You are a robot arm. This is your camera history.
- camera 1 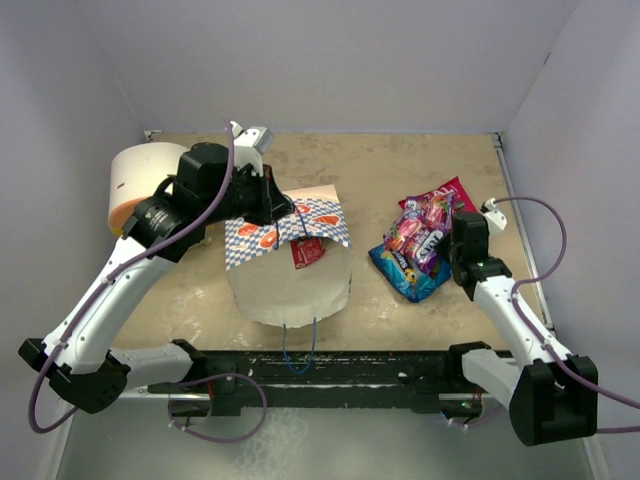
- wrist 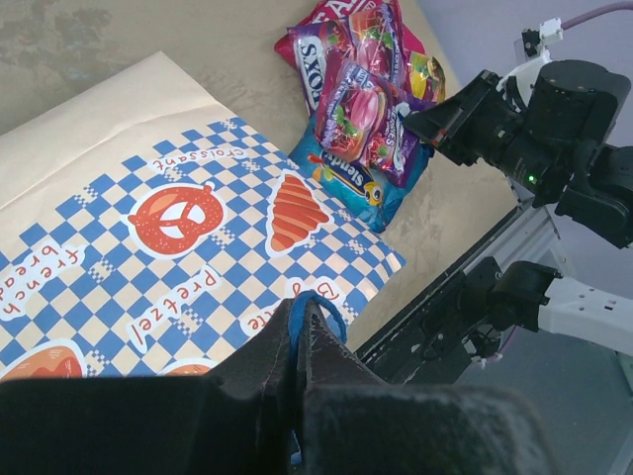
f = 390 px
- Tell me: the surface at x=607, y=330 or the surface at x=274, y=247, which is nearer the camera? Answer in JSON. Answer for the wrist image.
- {"answer": "surface at x=274, y=247"}
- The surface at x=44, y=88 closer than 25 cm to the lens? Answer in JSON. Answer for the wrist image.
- {"answer": false}
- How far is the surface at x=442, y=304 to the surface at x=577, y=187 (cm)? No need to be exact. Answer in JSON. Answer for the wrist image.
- {"answer_cm": 30}
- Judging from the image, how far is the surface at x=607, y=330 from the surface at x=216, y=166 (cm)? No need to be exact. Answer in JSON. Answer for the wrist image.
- {"answer_cm": 46}
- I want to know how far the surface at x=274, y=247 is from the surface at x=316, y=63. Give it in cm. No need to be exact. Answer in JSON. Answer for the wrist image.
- {"answer_cm": 35}
